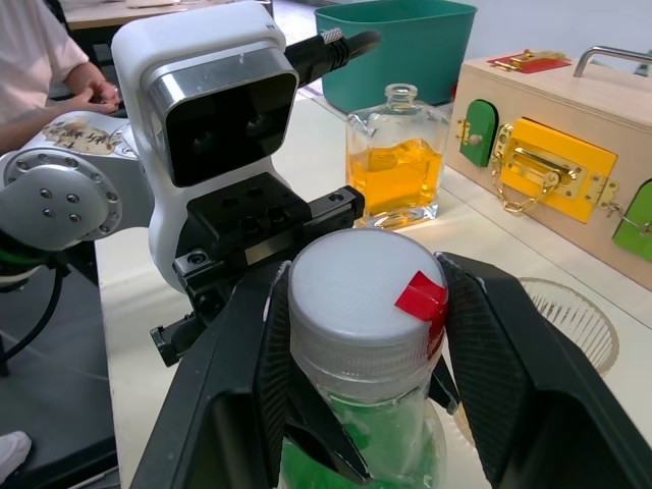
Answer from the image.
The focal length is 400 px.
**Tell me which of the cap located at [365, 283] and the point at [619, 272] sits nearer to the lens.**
the cap located at [365, 283]

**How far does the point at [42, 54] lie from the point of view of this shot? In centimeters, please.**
89.8 centimeters

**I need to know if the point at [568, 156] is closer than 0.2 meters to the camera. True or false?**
false

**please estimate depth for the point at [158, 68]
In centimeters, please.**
9.8 centimeters

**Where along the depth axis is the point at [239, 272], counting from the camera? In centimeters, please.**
13.6 centimeters

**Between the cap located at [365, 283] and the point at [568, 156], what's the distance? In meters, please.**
0.362 meters

